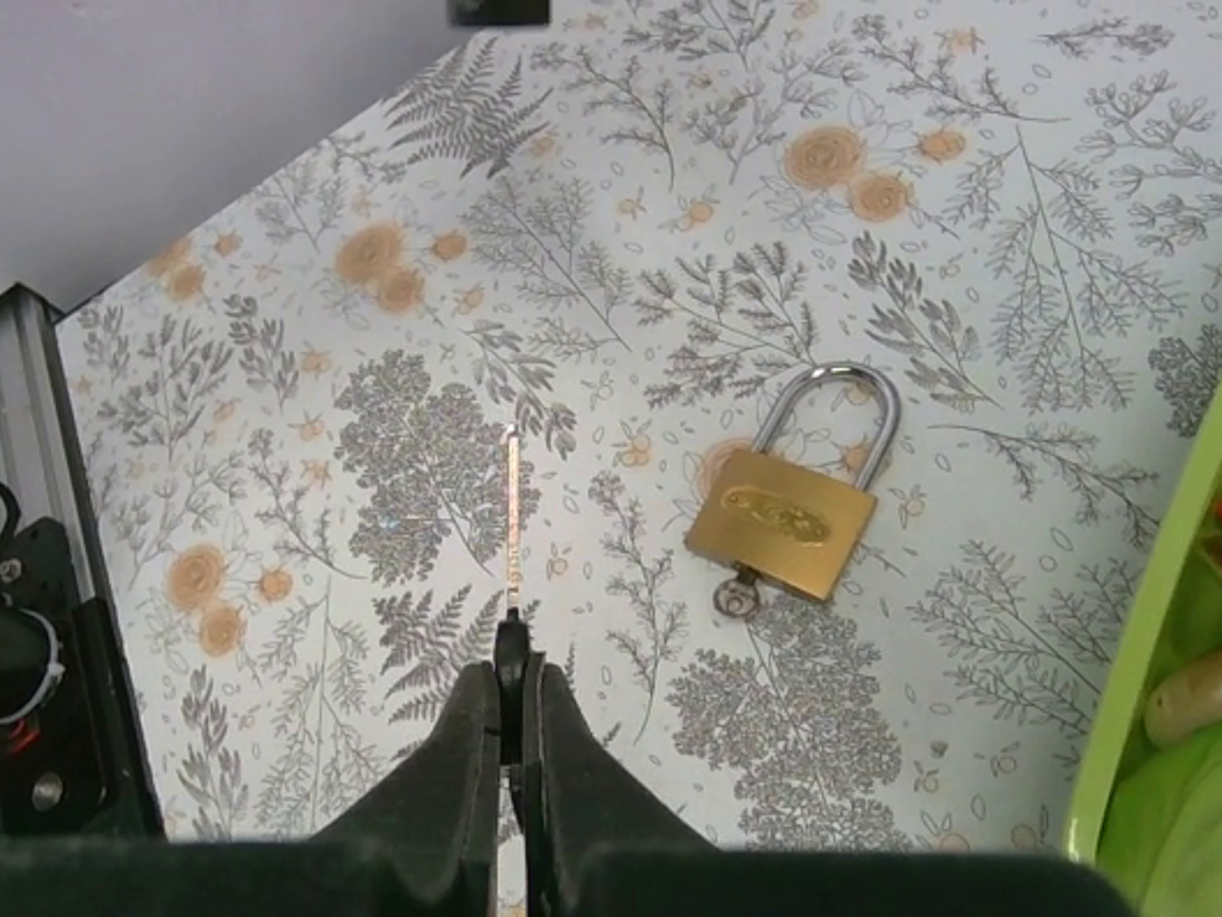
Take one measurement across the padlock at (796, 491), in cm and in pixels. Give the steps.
Real span: about 12.7 cm
Opposite edges: (733, 614), (861, 367)
Span in pixels = sqrt((861 - 733)^2 + (614 - 367)^2) = 278 px
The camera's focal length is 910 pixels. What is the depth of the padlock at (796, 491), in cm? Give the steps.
Distance from the camera = focal length * real span / span in pixels = 910 * 12.7 / 278 = 41.6 cm
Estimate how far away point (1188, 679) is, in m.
0.300
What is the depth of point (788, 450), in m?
0.413
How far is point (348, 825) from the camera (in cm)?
8.3
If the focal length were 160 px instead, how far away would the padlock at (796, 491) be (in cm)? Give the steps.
Distance from the camera = focal length * real span / span in pixels = 160 * 12.7 / 278 = 7.3 cm
